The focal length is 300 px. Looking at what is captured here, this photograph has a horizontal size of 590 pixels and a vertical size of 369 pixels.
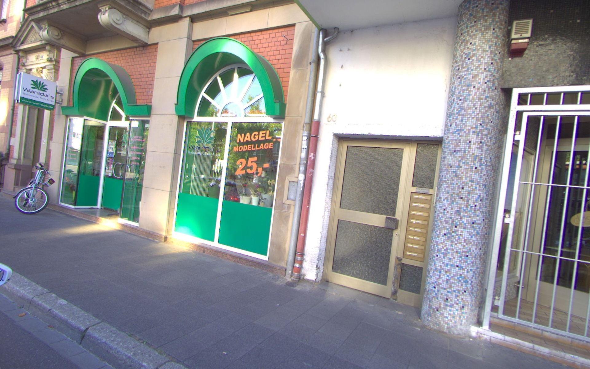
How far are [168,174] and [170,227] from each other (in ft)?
3.31

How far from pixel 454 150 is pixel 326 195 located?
183 centimetres

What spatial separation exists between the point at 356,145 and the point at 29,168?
411 inches

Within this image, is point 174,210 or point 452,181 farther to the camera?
point 174,210

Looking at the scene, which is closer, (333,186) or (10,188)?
(333,186)

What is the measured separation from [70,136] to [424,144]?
8.68 meters

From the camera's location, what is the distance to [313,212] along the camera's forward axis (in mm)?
4668

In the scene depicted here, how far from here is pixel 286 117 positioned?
485 cm

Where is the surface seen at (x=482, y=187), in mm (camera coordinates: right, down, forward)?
(2021, -60, 3289)

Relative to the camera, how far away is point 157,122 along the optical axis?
20.2ft

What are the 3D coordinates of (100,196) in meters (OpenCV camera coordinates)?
(-5.22, 0.11, 8.10)

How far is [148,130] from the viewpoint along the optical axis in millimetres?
6234

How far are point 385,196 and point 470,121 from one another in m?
1.46

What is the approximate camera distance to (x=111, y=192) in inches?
312

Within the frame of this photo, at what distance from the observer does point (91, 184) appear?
792 centimetres

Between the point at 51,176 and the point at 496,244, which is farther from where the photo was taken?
the point at 51,176

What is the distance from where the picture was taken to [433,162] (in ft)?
13.5

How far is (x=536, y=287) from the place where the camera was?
417cm

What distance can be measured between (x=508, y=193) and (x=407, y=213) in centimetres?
125

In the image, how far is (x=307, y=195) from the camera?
4526 mm

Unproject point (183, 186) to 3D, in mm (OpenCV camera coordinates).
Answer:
(-2270, -117, 6117)

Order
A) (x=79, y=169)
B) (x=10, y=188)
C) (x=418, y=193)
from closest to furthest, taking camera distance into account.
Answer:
(x=418, y=193) → (x=79, y=169) → (x=10, y=188)

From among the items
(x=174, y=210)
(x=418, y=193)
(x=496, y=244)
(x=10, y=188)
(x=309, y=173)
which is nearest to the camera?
(x=496, y=244)
